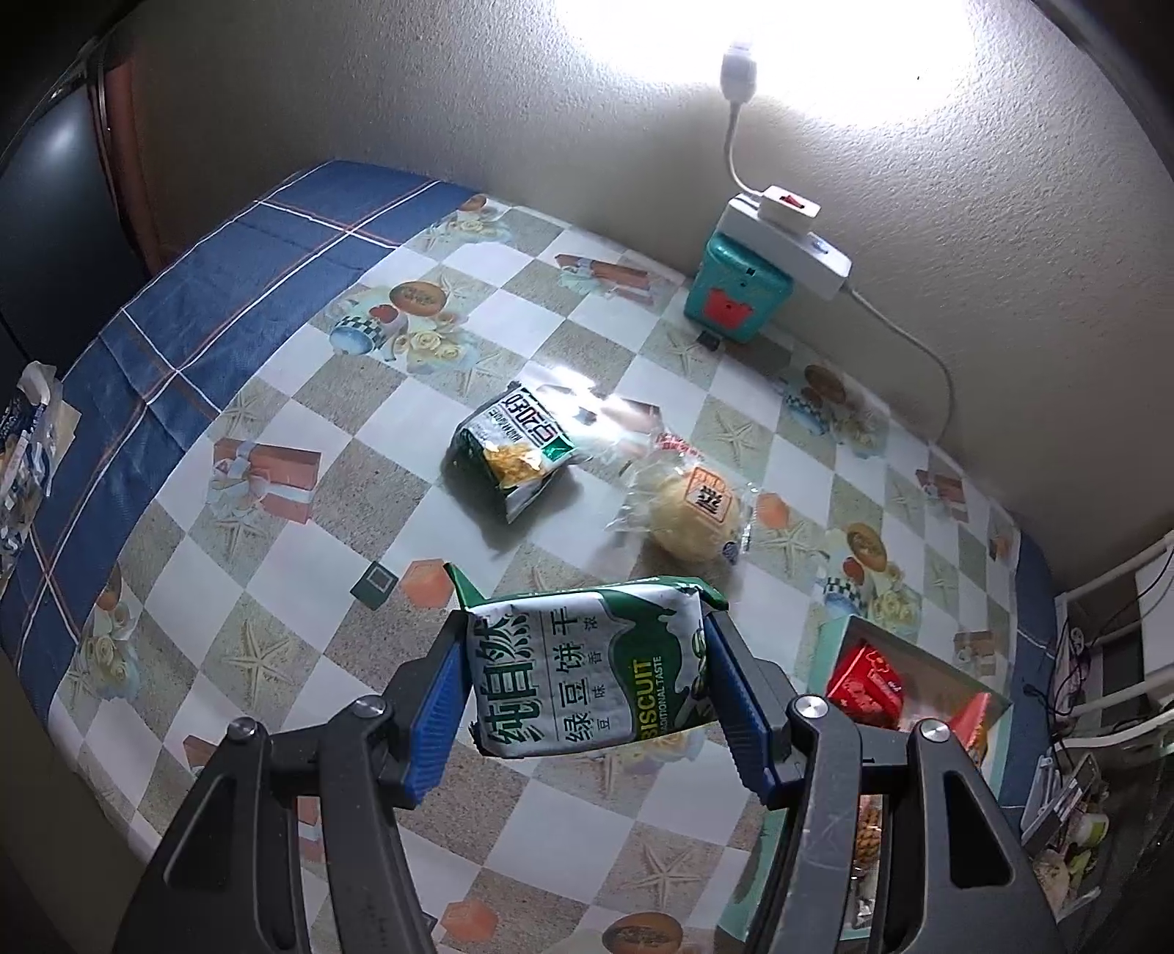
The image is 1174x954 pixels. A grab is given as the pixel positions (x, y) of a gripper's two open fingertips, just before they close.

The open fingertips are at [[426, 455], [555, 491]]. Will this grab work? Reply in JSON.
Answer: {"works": false, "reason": "slips"}

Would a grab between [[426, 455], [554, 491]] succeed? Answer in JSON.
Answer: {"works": false, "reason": "slips"}

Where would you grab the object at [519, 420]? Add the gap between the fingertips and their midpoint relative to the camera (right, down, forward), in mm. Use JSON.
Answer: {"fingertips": [[451, 429], [579, 473]], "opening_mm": 89, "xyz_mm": [-45, -34, 286]}

